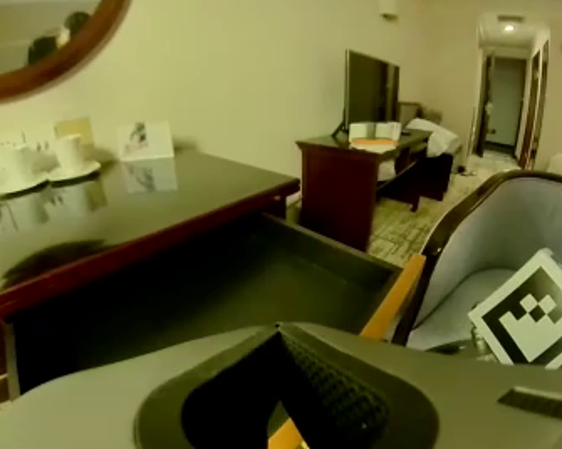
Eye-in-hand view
Quick one: depth of the glossy dark desk @ (79,223), in m? No need to be exact.
0.34 metres
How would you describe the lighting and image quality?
Dim, yellowish and slightly blurry
What is the depth value of pixel (287,71), in m? No need to be exact.
1.09 metres
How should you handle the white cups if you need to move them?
Grip them gently and keep them upright, since they look breakable.
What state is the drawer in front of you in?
Pulled open and apparently empty
